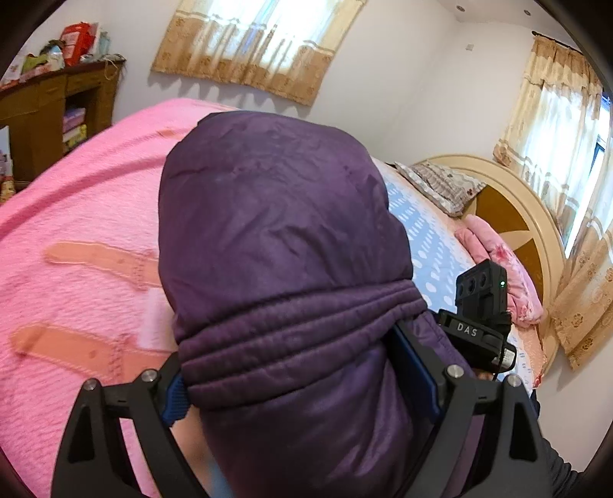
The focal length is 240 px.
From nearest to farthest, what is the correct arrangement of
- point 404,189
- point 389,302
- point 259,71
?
point 389,302 → point 404,189 → point 259,71

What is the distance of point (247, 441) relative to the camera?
6.5 centimetres

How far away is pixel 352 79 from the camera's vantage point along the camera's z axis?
1.582 meters

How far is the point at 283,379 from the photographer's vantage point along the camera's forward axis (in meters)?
0.066

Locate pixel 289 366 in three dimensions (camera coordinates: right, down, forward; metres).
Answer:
(-0.003, 0.032, 0.068)

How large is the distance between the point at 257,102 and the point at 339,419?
214.1 cm

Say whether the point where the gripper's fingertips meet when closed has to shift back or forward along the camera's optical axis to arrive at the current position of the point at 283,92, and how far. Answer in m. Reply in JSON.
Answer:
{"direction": "forward", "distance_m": 1.432}

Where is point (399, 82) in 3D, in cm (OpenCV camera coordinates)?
(94.4, -170.9, 161.0)

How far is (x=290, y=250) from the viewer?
0.078 m

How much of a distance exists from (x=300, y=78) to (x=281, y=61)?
0.224m

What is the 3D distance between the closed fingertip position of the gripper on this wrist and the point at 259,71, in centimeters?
202.2

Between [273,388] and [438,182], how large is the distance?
1.585 m

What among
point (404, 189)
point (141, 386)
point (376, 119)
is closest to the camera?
point (141, 386)

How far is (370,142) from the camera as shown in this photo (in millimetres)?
2061

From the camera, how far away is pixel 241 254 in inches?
2.94

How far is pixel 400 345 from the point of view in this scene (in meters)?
0.088

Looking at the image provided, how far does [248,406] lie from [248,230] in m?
0.059

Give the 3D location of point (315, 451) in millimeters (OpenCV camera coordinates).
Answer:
(5, 65, 62)

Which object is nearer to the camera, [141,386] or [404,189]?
[141,386]

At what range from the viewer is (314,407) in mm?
67

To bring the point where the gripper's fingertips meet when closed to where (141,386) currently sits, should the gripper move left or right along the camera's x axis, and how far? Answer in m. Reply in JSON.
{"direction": "left", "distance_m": 0.056}

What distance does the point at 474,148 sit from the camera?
1266mm

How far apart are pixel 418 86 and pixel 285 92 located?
1337 millimetres

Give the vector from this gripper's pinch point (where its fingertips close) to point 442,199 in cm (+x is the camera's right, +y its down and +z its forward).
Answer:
(78.3, -38.6, 97.1)

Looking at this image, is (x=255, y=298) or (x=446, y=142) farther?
(x=446, y=142)

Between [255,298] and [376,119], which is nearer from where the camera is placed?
[255,298]

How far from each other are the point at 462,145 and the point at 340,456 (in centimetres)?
206.9
